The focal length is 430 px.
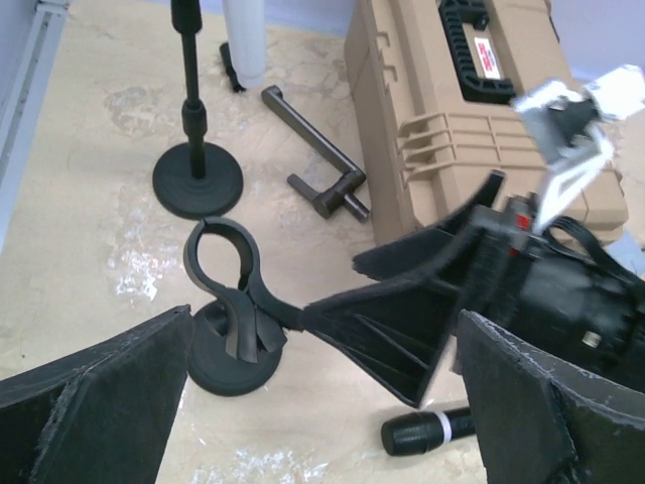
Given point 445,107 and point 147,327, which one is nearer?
point 147,327

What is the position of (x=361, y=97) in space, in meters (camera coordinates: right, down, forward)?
(0.057, -0.208, 0.623)

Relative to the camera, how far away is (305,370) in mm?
502

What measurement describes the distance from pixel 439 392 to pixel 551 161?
15.69 inches

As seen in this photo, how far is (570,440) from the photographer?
0.235 feet

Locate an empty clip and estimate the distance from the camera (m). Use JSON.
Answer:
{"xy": [224, 262], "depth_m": 0.532}

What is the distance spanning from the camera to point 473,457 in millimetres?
501

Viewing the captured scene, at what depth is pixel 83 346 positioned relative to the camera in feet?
1.53

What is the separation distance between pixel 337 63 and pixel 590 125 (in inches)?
22.66

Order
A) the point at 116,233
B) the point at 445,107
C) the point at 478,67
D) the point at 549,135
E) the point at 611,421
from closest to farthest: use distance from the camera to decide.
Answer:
the point at 611,421, the point at 549,135, the point at 445,107, the point at 478,67, the point at 116,233

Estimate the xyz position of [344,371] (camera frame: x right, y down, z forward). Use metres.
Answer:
(0.026, 0.153, 0.510)

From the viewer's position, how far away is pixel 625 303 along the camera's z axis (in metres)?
0.20

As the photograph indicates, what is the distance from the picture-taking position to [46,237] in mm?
501

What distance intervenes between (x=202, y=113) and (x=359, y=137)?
0.27m

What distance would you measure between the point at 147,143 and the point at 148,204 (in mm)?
88

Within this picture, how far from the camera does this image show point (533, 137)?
19.7 cm

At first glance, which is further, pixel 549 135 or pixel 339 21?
pixel 339 21

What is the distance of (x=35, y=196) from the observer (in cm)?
51.7
